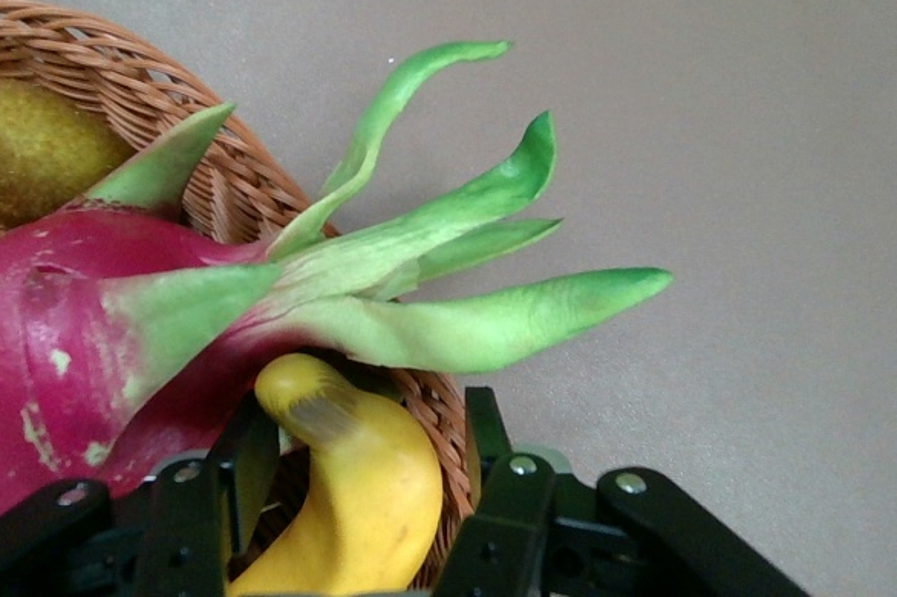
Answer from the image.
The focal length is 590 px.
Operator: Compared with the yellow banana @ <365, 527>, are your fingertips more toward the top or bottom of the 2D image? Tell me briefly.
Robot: The fingertips are nearer the top of the 2D image than the yellow banana @ <365, 527>.
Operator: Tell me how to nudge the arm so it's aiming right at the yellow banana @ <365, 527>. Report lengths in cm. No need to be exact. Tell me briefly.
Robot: Jog 0 cm to the left and 1 cm down.
